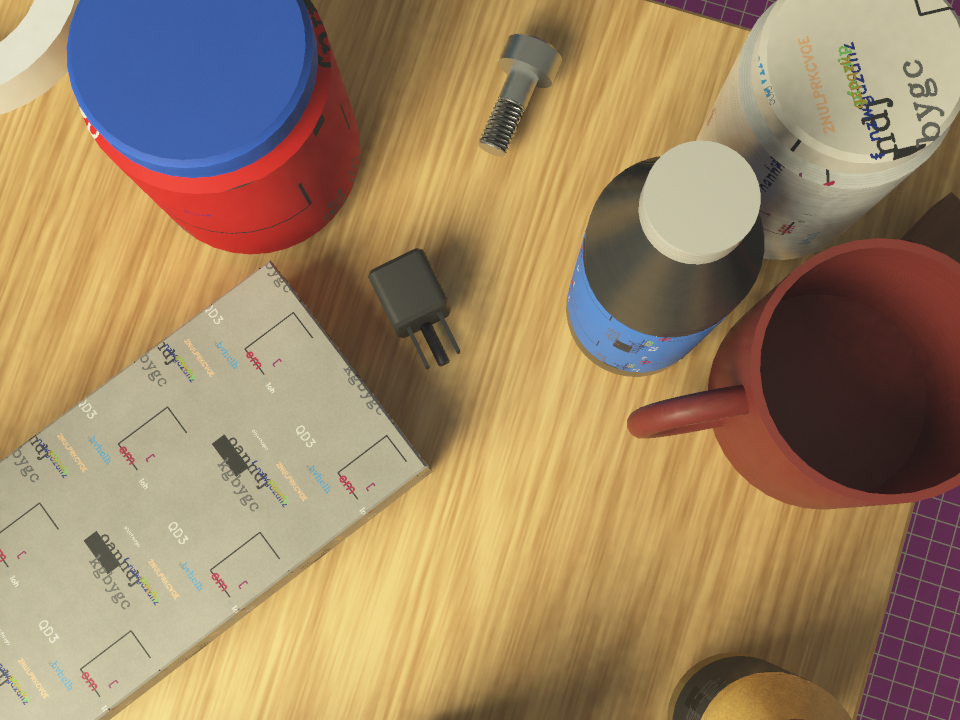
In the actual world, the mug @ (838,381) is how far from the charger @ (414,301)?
About 6.4 inches
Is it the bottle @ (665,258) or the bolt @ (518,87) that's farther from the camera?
The bolt
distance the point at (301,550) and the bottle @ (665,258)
About 7.0 inches
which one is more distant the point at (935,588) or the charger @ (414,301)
The point at (935,588)
